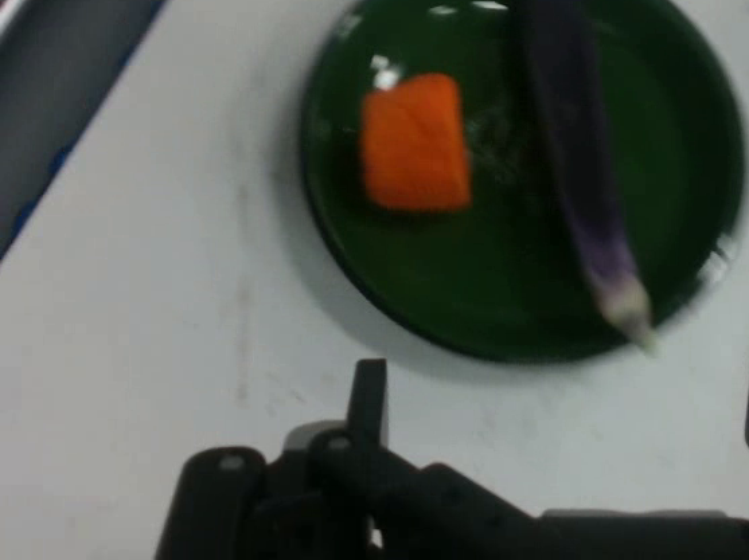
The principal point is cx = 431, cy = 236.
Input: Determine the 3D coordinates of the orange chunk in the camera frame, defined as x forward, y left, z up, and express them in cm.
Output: (37.0, 0.8, 4.2)
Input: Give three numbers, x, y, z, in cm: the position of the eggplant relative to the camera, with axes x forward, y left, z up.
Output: (39.0, -6.2, 9.1)
